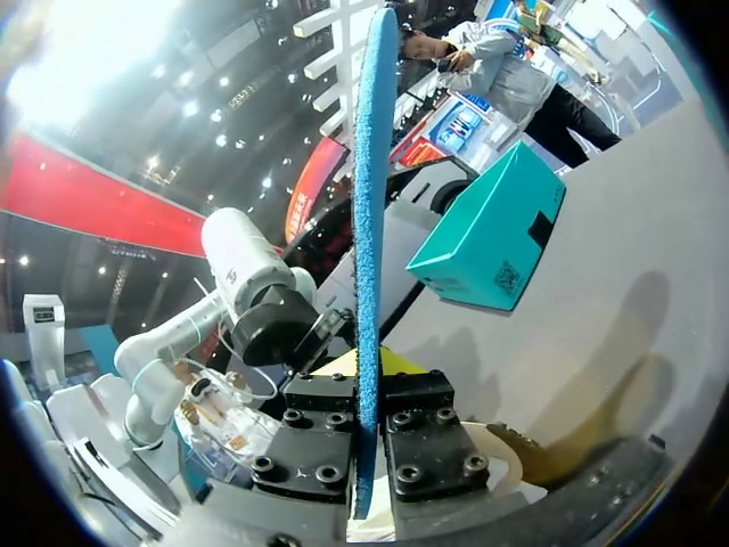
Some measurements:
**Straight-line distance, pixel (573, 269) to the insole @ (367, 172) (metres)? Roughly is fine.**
0.34 metres

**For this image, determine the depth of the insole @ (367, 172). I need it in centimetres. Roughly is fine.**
6 centimetres

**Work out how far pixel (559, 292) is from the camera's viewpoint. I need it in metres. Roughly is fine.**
0.25 metres

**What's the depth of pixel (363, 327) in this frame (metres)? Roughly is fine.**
0.07 metres

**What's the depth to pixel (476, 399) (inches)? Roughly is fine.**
10 inches

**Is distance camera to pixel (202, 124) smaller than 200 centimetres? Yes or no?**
no

